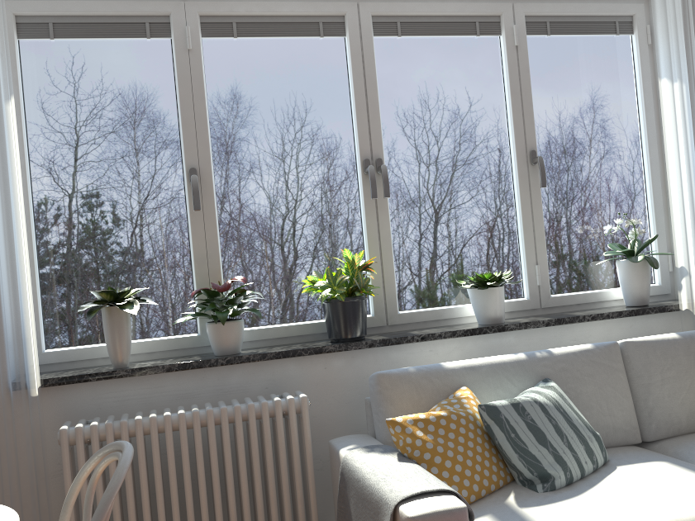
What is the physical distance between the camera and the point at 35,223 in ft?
9.68

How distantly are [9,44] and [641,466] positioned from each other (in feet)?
9.34

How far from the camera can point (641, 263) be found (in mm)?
3375

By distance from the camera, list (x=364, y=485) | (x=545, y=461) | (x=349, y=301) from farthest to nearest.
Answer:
(x=349, y=301) → (x=545, y=461) → (x=364, y=485)

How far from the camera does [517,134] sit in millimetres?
3441

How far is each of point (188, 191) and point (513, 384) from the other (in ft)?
5.01

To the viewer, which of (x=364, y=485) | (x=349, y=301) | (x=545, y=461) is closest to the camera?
(x=364, y=485)

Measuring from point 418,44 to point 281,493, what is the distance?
2053 millimetres

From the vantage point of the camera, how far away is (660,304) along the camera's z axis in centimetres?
342

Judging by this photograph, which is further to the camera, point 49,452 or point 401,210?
point 401,210

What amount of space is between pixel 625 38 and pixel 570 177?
2.56ft

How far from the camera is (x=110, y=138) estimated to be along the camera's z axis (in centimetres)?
303

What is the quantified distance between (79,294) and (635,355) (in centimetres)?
226

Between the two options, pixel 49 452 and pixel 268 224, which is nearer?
pixel 49 452

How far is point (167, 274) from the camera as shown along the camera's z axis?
10.1ft

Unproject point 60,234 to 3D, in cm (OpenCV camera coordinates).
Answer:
(-116, -10, 297)

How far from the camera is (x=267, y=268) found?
10.4 feet

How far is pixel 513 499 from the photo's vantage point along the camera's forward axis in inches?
89.8

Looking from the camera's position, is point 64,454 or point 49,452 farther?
point 49,452

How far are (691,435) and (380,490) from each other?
4.89ft

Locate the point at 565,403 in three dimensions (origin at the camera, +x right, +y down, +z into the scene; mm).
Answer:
(780, 511, 2608)

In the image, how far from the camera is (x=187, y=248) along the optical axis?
309 centimetres

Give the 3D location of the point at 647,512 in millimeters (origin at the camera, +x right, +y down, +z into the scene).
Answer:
(869, 730, 2110)
